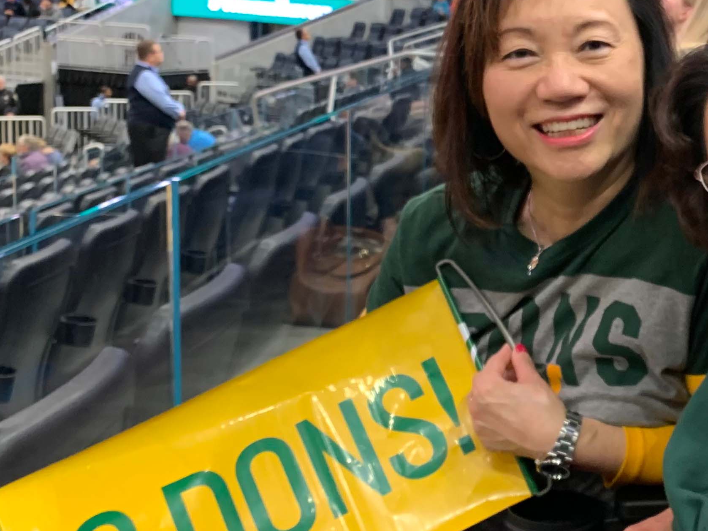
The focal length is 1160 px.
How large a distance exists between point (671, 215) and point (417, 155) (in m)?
3.18

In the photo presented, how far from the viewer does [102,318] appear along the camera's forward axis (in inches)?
109

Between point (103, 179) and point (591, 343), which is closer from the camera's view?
point (591, 343)

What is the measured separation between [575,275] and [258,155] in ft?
7.18

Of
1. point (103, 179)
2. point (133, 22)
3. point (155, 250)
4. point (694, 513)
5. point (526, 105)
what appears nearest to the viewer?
point (694, 513)

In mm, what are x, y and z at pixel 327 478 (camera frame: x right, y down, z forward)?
(-37, 296, 1596)

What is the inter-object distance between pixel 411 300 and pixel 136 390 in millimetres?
994

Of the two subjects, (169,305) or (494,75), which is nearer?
(494,75)

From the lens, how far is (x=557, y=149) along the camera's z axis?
148cm

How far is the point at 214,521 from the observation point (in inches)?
62.0

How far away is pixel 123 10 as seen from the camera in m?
18.8

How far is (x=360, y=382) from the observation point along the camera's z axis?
163 centimetres

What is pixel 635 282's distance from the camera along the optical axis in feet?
4.82

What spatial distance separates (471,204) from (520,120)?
0.16 meters

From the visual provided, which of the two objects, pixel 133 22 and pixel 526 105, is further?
pixel 133 22

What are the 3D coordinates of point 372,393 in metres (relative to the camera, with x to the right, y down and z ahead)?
(0.03, 0.18, 1.62)

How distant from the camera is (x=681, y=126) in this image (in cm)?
132

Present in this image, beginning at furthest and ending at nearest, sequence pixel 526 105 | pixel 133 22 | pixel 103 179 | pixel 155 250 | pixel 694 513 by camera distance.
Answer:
pixel 133 22, pixel 103 179, pixel 155 250, pixel 526 105, pixel 694 513

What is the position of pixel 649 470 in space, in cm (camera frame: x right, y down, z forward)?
(37, 26, 144)

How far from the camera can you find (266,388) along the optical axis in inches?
64.0

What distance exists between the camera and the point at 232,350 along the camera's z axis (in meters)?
3.20

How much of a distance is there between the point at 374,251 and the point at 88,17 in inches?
606

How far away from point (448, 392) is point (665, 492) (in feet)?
1.24
